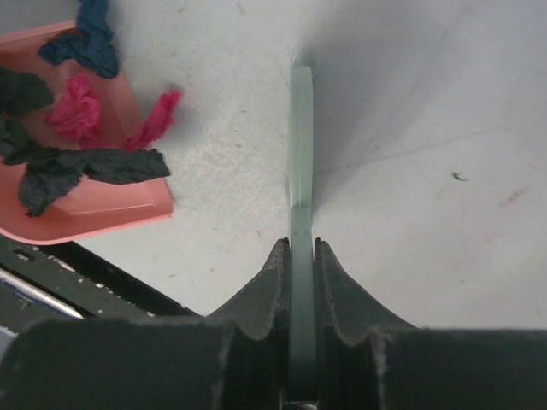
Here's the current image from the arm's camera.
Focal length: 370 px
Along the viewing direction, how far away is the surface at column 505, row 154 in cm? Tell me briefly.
Estimated at 24.5cm.

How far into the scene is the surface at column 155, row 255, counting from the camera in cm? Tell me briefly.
Approximately 33.3cm.

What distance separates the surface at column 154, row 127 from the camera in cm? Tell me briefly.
I'd say 26.7cm.

